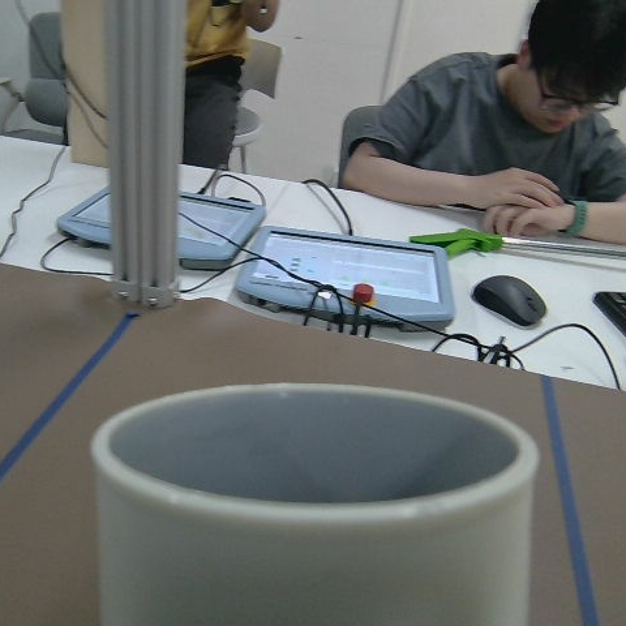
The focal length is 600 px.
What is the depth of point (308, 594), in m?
0.104
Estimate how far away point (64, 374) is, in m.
0.526
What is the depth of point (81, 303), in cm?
62.4
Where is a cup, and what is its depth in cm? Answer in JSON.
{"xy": [262, 505], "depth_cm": 10.5}
